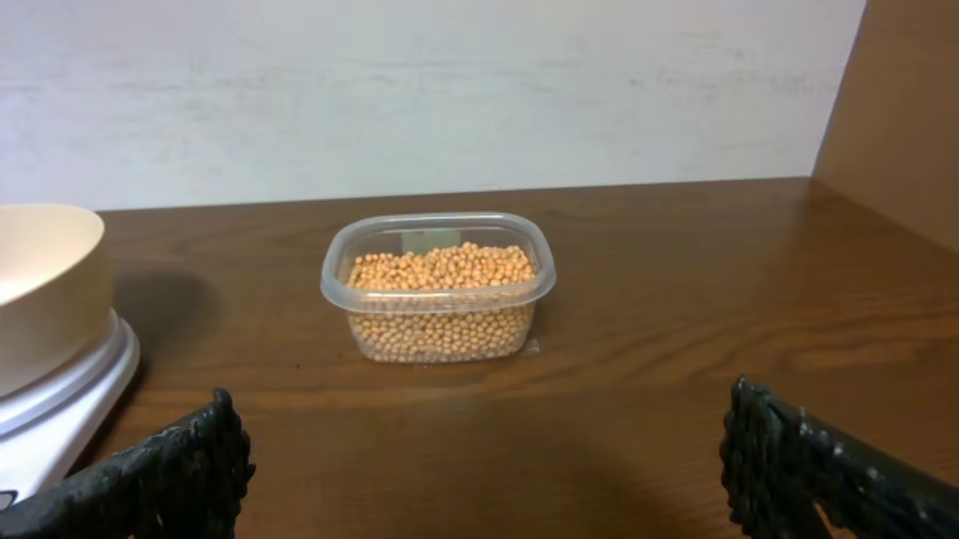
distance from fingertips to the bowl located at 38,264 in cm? 39.8
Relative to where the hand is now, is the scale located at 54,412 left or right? left
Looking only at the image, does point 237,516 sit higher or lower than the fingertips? lower
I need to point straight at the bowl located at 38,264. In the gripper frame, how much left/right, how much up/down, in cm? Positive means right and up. -31.2, -6.9
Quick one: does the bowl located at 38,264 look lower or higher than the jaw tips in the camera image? higher
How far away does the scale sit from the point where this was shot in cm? 28.2
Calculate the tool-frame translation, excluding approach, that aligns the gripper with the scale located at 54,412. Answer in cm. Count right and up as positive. -24.7, -12.4
